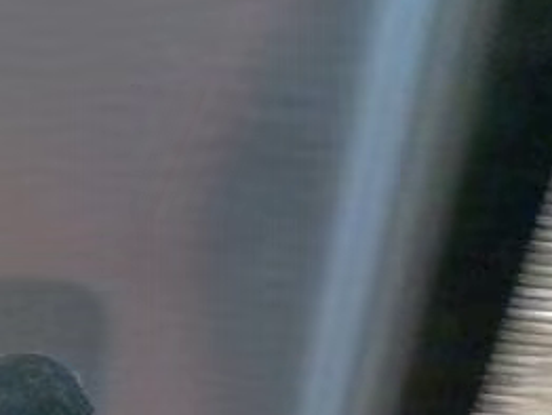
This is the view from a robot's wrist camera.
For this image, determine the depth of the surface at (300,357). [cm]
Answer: 13.1 cm.
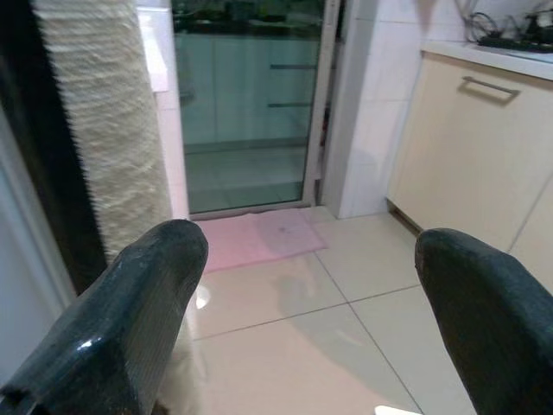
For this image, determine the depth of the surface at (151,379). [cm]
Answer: 7.0 cm.
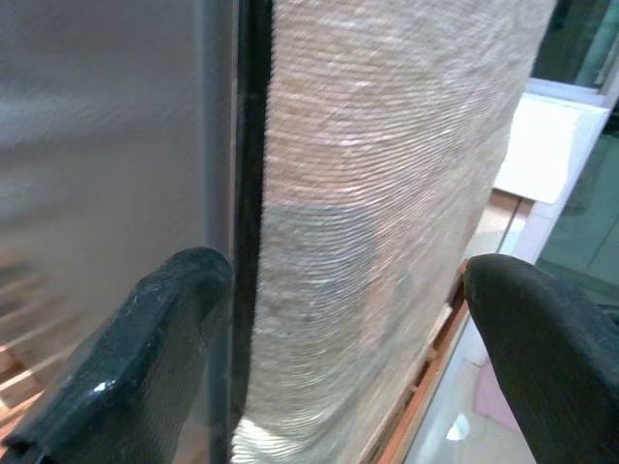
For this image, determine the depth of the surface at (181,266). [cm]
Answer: 8.2 cm.
